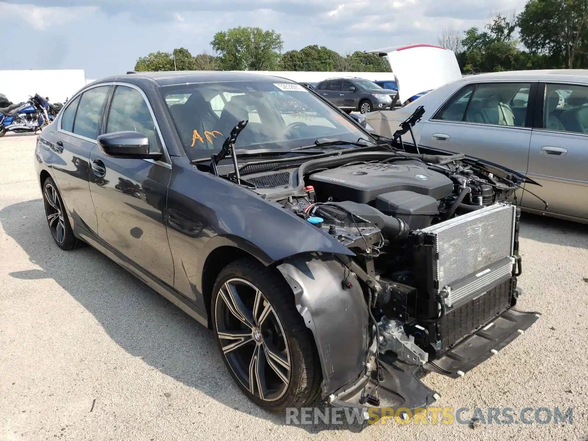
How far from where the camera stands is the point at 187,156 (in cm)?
307

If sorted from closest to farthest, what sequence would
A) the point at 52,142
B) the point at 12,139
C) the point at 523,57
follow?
the point at 52,142, the point at 12,139, the point at 523,57

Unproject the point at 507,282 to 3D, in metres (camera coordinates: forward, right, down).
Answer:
(2.92, 1.27, 0.37)

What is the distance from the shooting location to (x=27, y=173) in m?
9.73

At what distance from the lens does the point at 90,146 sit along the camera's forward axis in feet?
13.2

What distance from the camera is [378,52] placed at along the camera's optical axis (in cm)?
651

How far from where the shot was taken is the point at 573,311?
11.7 ft

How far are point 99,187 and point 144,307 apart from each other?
100 cm

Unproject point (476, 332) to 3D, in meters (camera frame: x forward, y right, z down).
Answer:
(2.74, 1.02, 0.63)

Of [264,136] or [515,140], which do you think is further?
[515,140]

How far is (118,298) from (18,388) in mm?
1176

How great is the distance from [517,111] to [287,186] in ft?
12.1

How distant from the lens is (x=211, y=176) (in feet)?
9.32

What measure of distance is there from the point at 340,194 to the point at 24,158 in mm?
11139

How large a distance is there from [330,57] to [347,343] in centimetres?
6939

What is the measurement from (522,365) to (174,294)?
7.27ft

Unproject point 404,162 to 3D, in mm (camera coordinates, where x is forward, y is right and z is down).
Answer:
(3562, 800, -423)

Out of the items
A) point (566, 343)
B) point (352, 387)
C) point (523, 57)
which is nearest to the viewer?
point (352, 387)

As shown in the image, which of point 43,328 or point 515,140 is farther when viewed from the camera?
point 515,140

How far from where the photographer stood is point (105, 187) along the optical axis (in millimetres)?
3680

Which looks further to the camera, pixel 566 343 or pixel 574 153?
pixel 574 153

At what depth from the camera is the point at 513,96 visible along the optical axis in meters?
5.50

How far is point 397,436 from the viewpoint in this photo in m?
2.42
